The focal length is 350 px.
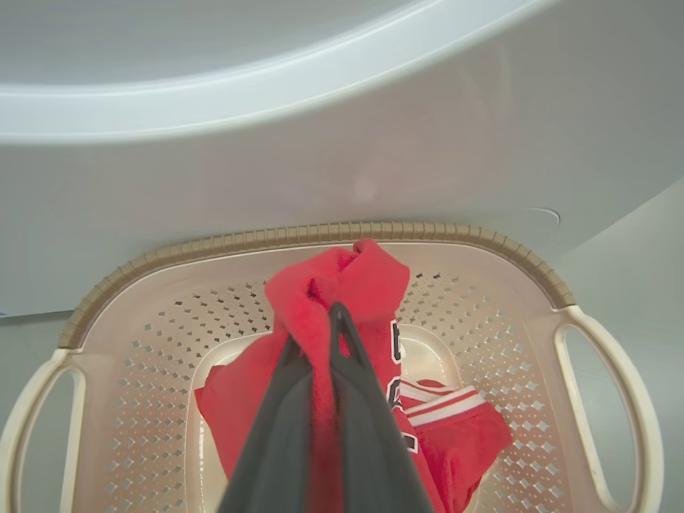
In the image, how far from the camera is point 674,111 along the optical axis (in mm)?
175

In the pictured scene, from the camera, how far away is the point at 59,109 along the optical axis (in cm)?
14.1

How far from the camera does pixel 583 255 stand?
413 millimetres

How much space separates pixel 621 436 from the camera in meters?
0.34
